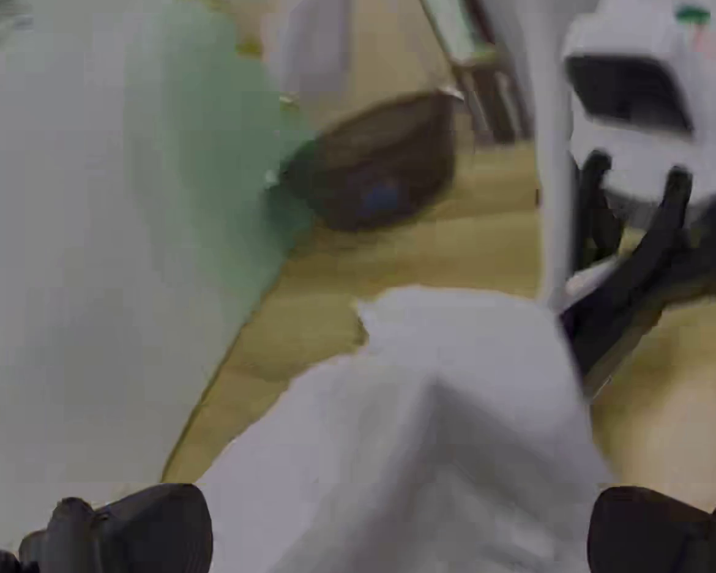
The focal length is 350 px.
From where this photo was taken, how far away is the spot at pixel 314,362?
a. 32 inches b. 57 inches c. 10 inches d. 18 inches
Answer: d. 18 inches
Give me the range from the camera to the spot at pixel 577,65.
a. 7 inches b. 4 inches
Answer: b. 4 inches
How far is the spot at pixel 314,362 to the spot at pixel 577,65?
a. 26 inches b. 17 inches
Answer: b. 17 inches
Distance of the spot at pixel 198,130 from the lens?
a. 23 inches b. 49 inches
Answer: a. 23 inches
